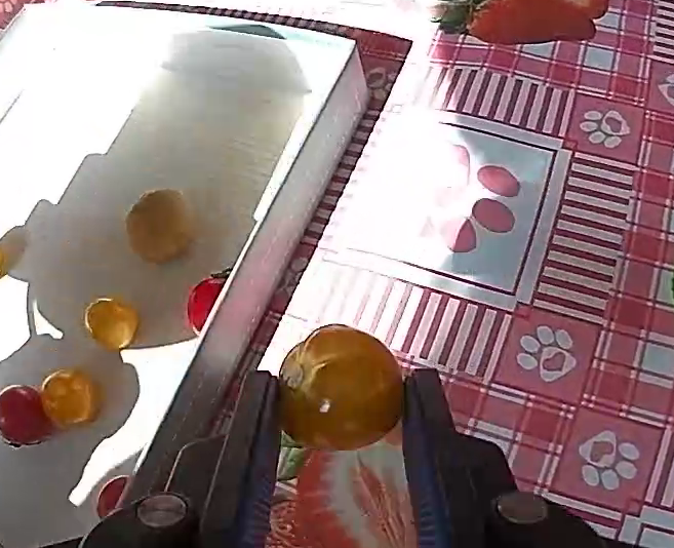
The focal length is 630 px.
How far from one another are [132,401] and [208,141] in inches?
4.49

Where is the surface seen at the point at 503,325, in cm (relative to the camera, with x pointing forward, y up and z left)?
(20.2, -1.7, -5.4)

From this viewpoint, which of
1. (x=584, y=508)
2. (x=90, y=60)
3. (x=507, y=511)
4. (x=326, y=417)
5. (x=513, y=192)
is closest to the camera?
(x=507, y=511)

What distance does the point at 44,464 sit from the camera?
0.22 m

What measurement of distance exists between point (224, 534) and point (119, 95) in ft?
0.87

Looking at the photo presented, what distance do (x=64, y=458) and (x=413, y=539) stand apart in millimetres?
131

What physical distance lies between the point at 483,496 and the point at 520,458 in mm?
114

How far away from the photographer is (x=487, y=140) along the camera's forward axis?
0.763 ft

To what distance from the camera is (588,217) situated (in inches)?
8.27

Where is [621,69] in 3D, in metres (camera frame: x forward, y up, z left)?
(0.232, 0.083, -0.118)

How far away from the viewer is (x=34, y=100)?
30.9cm

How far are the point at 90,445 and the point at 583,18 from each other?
0.27m

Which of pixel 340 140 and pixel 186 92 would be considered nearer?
pixel 340 140

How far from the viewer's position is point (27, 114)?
1.001 ft

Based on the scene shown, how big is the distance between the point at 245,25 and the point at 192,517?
0.22 meters

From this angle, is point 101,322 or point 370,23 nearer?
point 101,322

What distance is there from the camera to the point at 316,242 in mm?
233

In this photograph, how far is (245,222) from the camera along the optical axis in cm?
24.0

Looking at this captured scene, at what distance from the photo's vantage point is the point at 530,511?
0.07 metres

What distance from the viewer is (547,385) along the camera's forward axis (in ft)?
0.62

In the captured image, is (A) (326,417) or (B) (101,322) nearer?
(A) (326,417)

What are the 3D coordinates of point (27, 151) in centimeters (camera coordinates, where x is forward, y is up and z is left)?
(29.1, 6.1, 15.9)

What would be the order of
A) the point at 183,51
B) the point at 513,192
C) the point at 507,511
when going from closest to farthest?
the point at 507,511 → the point at 513,192 → the point at 183,51
